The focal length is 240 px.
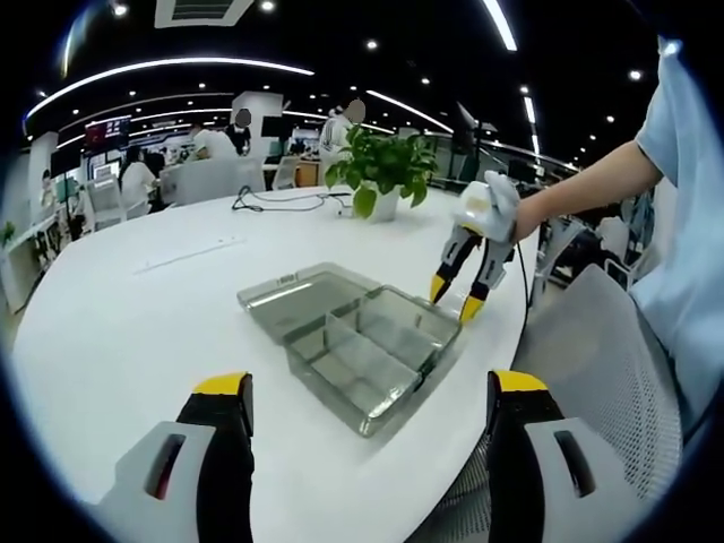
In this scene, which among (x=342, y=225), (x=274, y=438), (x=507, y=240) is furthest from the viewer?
(x=342, y=225)

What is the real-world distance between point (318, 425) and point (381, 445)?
57 millimetres

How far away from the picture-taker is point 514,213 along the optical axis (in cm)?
22.0

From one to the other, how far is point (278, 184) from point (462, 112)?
7.180 ft

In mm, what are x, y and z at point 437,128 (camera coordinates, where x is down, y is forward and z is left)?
(-3135, 4463, -1526)

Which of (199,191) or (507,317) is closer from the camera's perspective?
(507,317)

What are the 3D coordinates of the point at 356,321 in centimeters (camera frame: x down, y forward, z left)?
(6.3, 28.4, 1.4)

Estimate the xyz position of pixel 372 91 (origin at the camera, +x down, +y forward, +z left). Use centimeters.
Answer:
(-372.0, 394.8, -9.3)

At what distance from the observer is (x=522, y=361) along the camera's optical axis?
275mm

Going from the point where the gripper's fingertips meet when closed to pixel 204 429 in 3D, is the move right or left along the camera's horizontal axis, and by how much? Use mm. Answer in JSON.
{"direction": "left", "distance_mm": 61}

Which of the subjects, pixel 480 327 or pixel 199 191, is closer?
pixel 480 327

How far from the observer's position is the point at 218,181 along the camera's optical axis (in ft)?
3.062

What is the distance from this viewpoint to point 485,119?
391.7 cm

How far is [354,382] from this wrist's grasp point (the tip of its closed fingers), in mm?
119

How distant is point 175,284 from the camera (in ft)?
1.024

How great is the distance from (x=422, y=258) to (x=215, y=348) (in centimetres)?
44.2

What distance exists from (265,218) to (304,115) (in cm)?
515.1

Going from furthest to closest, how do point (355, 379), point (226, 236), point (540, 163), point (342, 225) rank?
point (540, 163) → point (342, 225) → point (226, 236) → point (355, 379)

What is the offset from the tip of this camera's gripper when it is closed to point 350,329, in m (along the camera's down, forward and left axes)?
(-0.001, 0.108, 0.021)

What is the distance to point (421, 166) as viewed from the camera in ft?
2.176

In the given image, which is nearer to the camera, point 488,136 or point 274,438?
point 274,438

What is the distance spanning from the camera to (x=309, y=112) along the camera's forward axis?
443.0cm

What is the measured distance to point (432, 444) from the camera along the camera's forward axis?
0.537 feet

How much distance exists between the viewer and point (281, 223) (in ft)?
2.094

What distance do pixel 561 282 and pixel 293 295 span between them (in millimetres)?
3046

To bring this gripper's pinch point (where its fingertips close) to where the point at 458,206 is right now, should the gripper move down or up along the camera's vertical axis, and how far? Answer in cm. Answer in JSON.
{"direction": "up", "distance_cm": 13.2}

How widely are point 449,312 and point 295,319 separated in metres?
0.228
